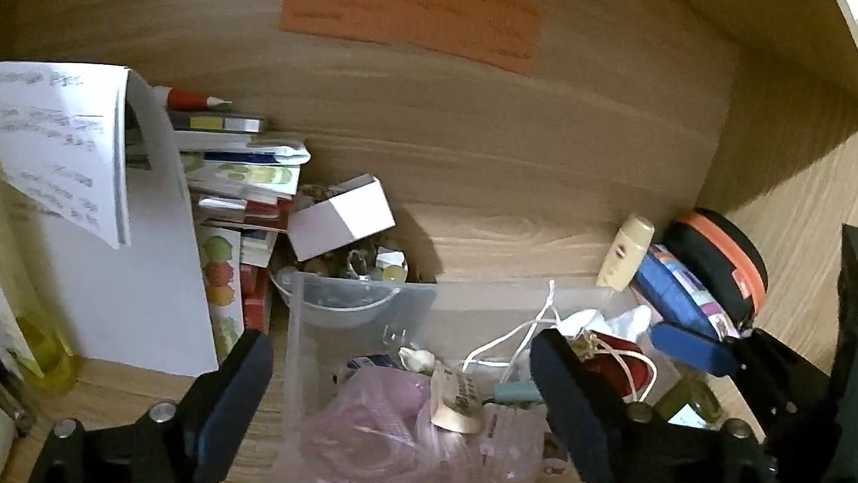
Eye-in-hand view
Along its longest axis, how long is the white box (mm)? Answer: I make the white box about 72 millimeters.
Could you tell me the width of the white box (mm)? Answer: 34 millimeters, roughly.
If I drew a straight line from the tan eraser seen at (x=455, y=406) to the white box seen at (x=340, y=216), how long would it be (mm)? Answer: Close to 145 millimeters.
